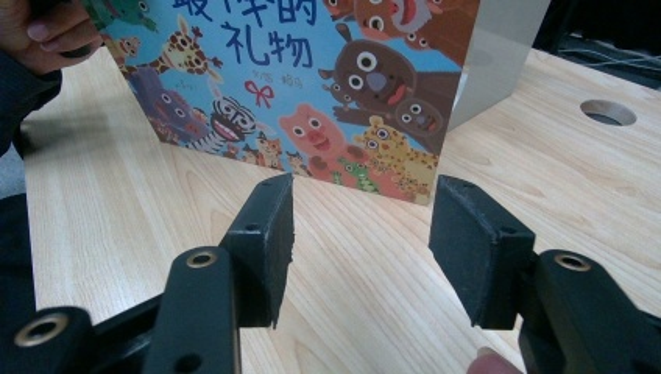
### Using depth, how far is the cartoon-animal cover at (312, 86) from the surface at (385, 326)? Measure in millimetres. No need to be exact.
About 160 mm.

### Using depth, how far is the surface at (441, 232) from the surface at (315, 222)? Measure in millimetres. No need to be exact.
About 169 mm.

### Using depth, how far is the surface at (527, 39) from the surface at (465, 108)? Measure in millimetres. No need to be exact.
About 88 mm.

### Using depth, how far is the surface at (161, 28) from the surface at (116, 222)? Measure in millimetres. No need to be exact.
About 154 mm.

